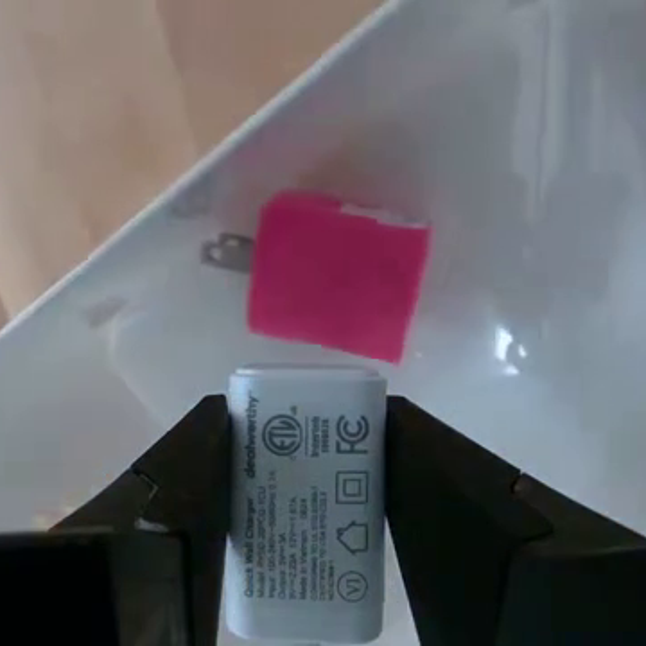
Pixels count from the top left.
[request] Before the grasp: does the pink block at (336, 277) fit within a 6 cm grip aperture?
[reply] yes
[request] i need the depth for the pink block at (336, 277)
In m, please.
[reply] approx. 0.150 m
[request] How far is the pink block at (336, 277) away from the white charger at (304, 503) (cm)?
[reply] approx. 7.0 cm
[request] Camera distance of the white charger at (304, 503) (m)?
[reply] approx. 0.095 m
